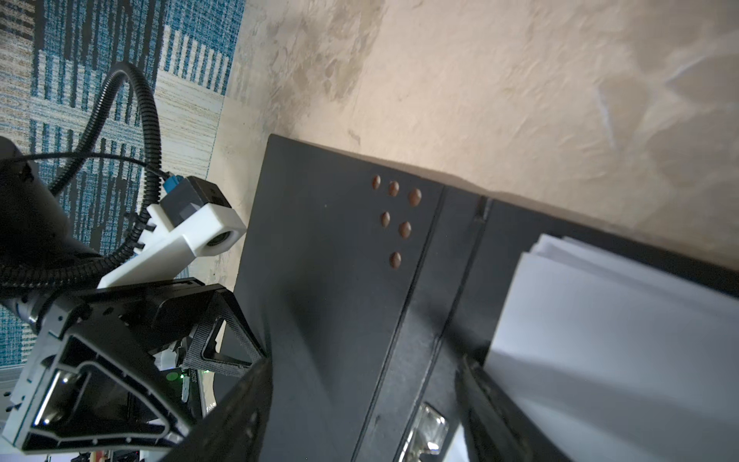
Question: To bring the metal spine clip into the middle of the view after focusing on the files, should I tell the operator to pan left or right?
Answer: left

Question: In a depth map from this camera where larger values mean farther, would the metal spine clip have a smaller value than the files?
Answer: no

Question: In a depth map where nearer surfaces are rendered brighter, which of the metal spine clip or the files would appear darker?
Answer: the metal spine clip

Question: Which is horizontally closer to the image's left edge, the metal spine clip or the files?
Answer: the metal spine clip

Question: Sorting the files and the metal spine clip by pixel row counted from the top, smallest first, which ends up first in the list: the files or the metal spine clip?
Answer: the files

